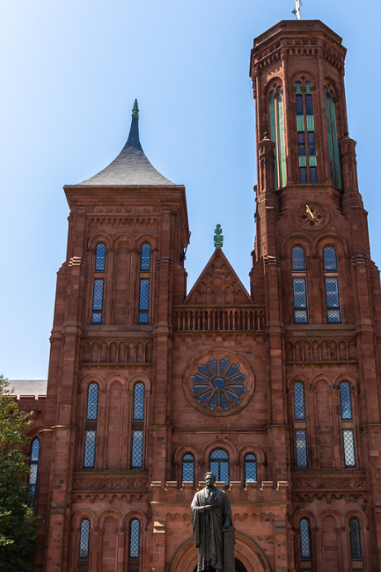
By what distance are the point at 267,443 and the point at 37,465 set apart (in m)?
12.4

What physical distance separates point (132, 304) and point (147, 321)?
4.00ft

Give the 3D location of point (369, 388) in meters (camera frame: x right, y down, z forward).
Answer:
(8.67, 4.97, 36.34)

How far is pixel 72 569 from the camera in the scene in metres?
34.1

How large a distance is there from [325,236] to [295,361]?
7.48 m

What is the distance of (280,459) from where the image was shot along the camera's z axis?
34815 mm

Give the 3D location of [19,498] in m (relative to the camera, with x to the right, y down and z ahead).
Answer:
(-7.59, 9.46, 33.66)

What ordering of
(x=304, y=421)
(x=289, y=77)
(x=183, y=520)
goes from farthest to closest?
(x=289, y=77) > (x=304, y=421) > (x=183, y=520)

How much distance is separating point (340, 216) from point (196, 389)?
12531mm

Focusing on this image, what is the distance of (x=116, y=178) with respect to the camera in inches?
1699

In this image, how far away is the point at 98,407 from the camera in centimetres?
3725

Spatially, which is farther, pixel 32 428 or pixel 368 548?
pixel 32 428

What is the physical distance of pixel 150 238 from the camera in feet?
135

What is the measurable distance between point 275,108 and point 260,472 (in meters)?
21.8

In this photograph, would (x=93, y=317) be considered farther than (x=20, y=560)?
Yes

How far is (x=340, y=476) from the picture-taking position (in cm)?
3539

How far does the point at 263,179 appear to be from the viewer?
138 ft

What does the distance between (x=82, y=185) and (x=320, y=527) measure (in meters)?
21.7

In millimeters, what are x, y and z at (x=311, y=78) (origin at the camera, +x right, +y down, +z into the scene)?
(7236, -12338, 45089)

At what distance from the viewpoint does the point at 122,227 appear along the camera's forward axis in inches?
1637

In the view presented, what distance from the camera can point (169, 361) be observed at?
1479 inches

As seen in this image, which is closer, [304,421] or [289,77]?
[304,421]

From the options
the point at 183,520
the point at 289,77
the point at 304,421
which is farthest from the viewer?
the point at 289,77
